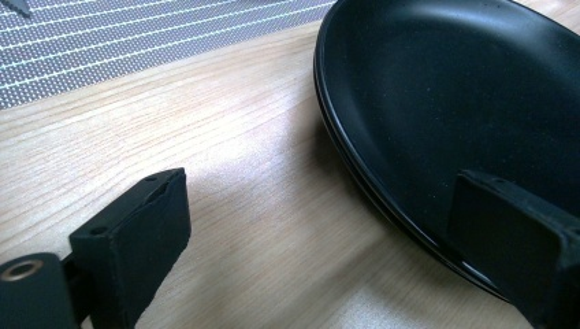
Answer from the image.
<question>I need to know which is nearer the camera, the point at x=219, y=22 or the point at x=208, y=309. Format: JSON</question>
<answer>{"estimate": "point at x=208, y=309"}</answer>
<question>How far off is the point at x=300, y=91 from the black plate at pixel x=443, y=103, in mm? No need to be exact. Format: JSON</question>
<answer>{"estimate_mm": 83}</answer>
<question>Is the black plate at pixel x=443, y=103 less than 100 mm out from the lens? Format: JSON</question>
<answer>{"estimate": false}</answer>
<question>So is the point at x=156, y=302 further from the camera than 300 mm, would you say? Format: JSON</question>
<answer>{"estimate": false}</answer>
